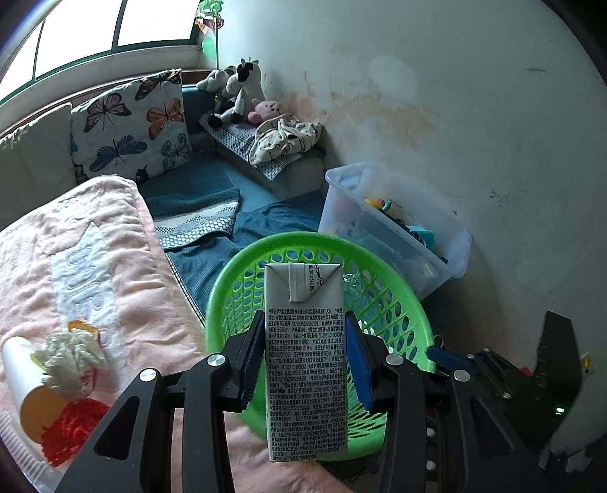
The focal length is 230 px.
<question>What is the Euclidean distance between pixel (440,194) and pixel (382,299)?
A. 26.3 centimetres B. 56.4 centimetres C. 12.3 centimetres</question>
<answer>B</answer>
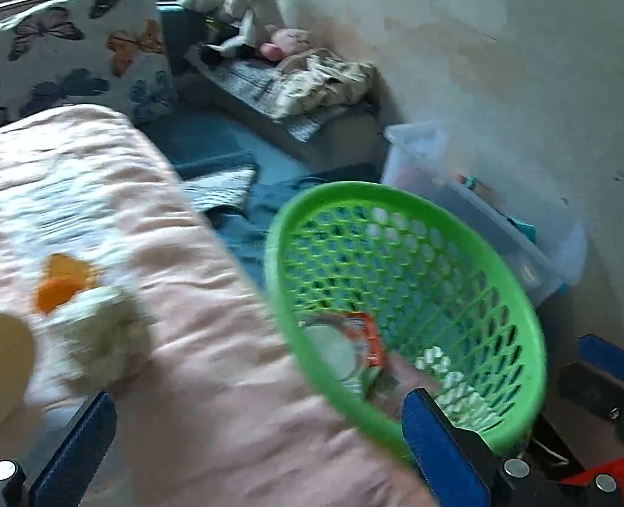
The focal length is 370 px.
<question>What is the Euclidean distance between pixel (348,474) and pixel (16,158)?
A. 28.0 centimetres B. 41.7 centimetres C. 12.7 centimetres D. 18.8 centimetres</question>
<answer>B</answer>
